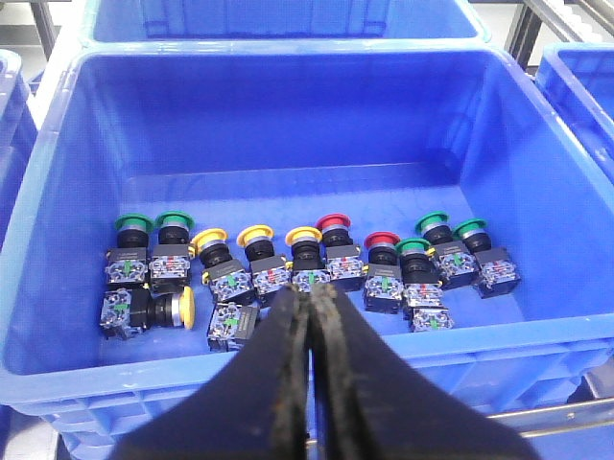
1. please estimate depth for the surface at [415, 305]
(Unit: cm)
Roughly 43.5 centimetres
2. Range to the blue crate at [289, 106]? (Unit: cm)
Roughly 50.1 centimetres
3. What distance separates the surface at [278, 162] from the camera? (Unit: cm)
Roughly 56.0 centimetres
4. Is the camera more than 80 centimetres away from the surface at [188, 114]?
No
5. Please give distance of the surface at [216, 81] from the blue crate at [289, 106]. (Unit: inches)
Roughly 3.2 inches
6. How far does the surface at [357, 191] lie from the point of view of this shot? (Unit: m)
Roughly 0.560 metres
